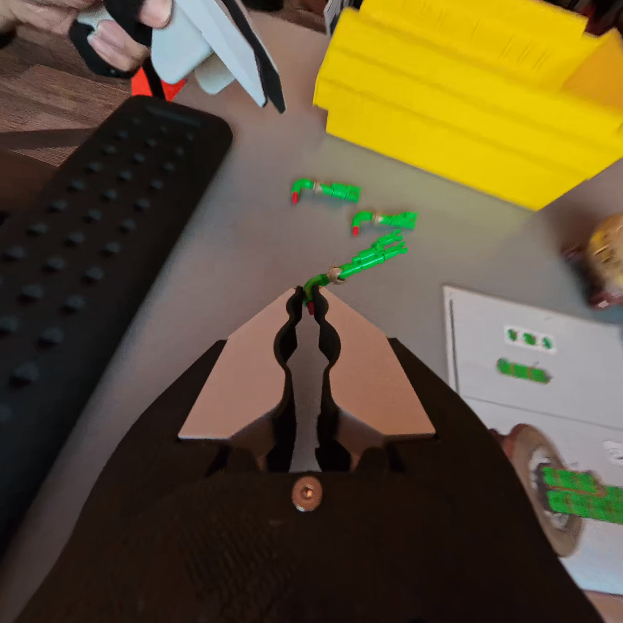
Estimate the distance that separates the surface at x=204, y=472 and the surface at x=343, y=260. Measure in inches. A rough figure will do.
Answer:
About 8in, straight-line.
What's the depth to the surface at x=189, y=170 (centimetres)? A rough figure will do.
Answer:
Roughly 22cm.
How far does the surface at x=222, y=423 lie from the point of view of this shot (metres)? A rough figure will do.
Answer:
Around 0.07m.
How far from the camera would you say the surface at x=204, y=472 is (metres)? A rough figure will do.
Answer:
0.06m, roughly.
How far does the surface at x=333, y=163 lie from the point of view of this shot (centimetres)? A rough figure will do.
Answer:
Its depth is about 28cm.
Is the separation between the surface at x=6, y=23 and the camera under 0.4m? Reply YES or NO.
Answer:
YES
